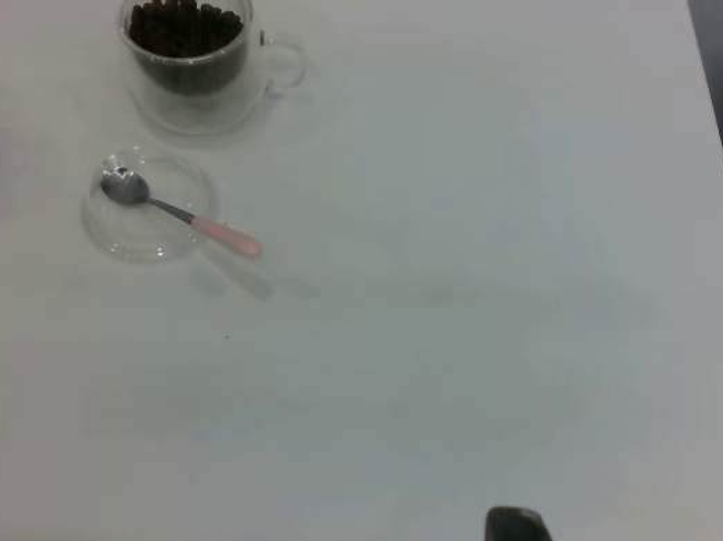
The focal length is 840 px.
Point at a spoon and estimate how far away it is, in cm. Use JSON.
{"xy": [124, 186], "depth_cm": 55.1}
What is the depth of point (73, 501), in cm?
45.7
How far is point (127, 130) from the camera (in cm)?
57.7
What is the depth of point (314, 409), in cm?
48.7
